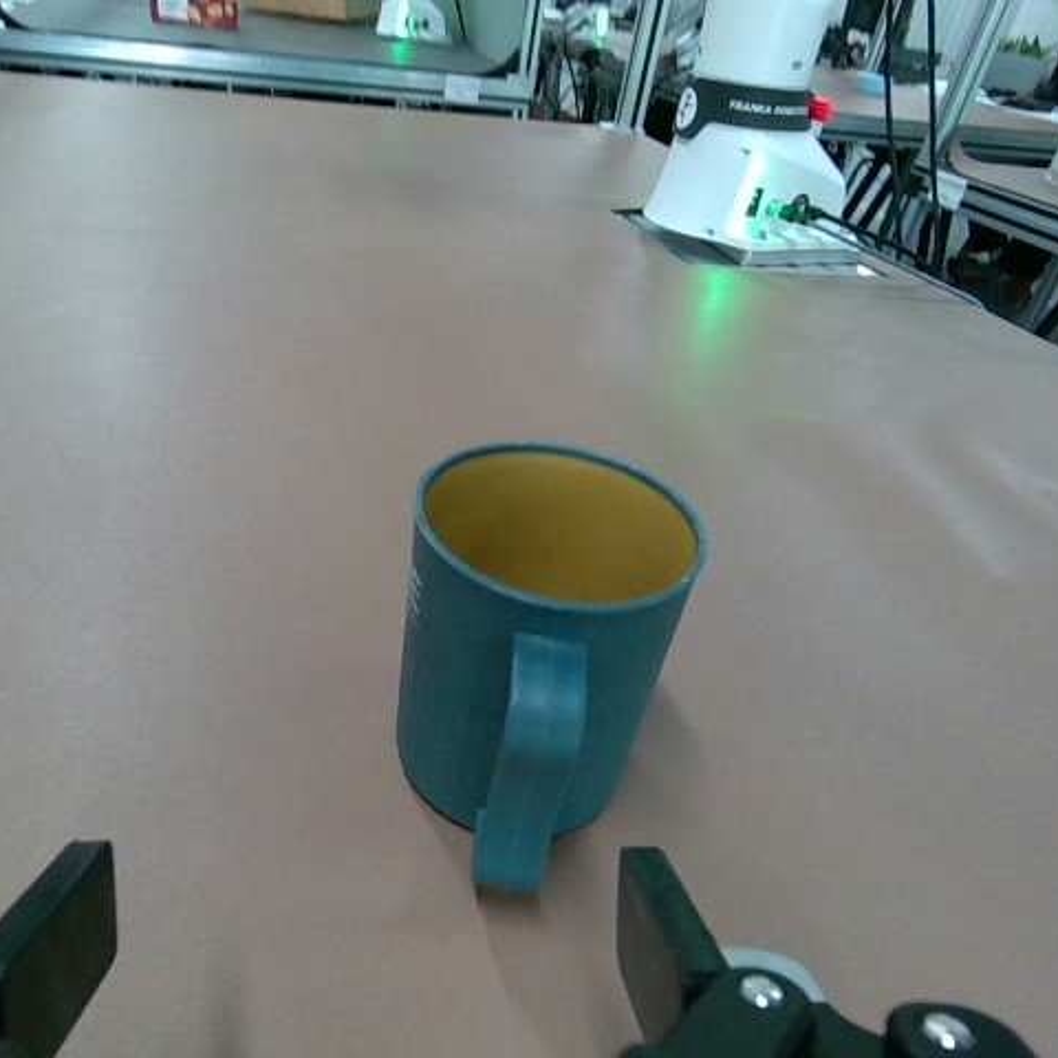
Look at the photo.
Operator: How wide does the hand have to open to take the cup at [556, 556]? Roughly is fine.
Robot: Around 7 cm across.
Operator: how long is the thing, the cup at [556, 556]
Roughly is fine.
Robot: Around 13 cm, longest side.
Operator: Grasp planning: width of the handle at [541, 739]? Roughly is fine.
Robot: roughly 2 cm
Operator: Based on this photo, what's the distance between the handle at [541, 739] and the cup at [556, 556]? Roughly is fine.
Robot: Looks like 9 cm.
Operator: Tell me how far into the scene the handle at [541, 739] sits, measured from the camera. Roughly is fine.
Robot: 20 cm or so.
